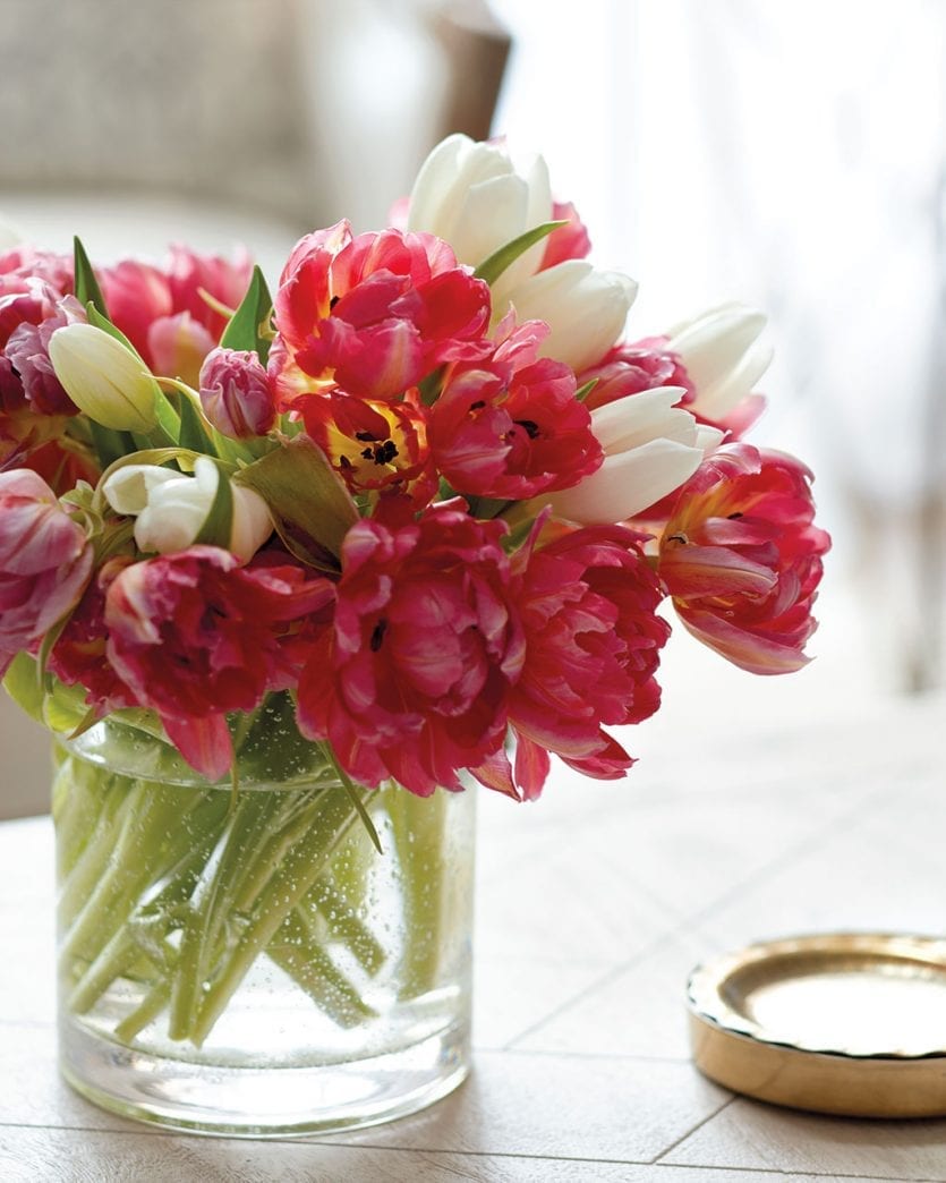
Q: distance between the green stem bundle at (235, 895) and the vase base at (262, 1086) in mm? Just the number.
74
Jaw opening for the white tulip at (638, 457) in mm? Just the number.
39
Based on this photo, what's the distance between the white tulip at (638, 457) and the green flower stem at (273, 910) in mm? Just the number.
218
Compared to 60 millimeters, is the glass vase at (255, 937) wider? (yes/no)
yes
